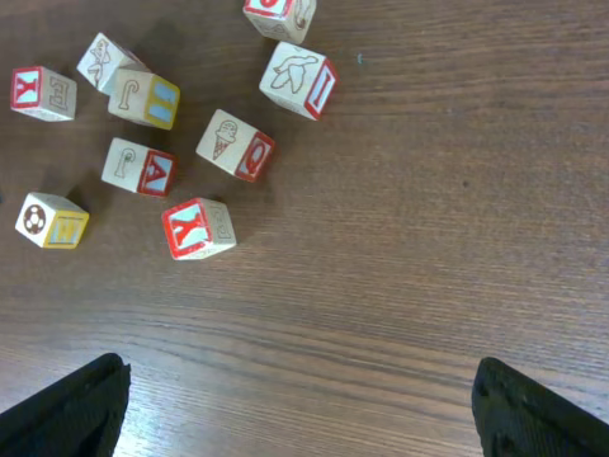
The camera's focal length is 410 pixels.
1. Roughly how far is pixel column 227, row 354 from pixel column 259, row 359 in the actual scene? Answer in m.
0.023 metres
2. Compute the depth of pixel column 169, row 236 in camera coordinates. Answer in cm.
25.1 centimetres
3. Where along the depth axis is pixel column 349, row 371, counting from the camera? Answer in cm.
24.4 centimetres
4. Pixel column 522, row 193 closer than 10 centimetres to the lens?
No
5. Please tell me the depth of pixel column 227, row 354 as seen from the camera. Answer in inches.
10.6 inches
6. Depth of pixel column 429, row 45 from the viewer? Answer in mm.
240 millimetres
